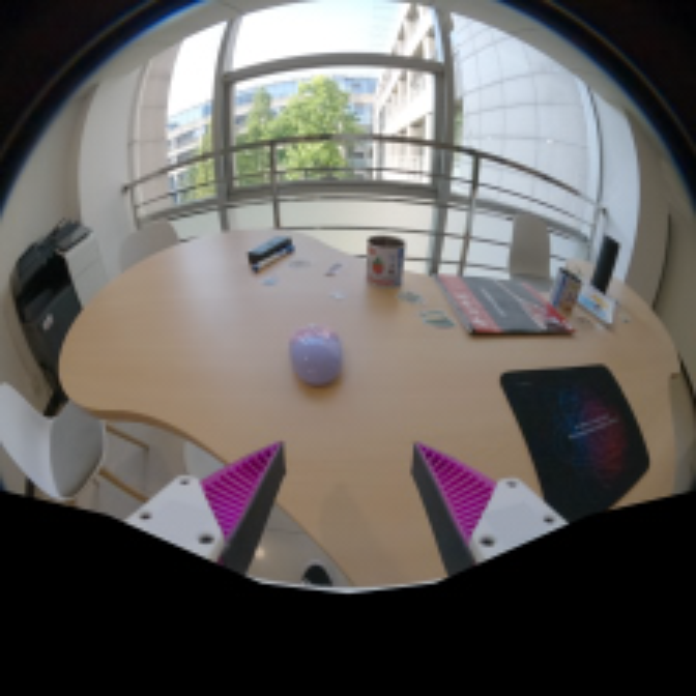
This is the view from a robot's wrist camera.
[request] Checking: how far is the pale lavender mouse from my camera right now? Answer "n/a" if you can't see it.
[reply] 31.2 cm.
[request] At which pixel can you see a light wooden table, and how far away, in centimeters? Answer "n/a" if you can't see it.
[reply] column 219, row 358, 35.2 cm
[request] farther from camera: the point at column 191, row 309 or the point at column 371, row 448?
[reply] The point at column 191, row 309.
